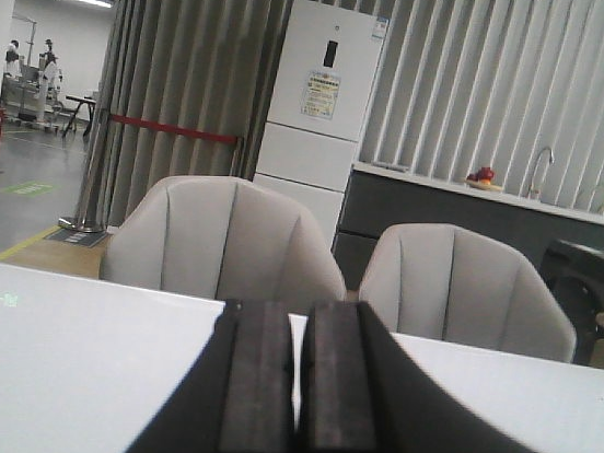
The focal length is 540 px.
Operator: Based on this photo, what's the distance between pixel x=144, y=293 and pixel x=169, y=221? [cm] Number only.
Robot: 28.6
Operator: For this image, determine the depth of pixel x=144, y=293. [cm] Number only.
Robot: 85.0
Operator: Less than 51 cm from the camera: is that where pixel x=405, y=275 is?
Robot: no
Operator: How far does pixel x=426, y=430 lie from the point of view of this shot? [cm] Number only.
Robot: 7.2
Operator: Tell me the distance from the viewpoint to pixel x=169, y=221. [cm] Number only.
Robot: 111.0
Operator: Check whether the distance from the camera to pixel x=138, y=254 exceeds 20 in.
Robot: yes
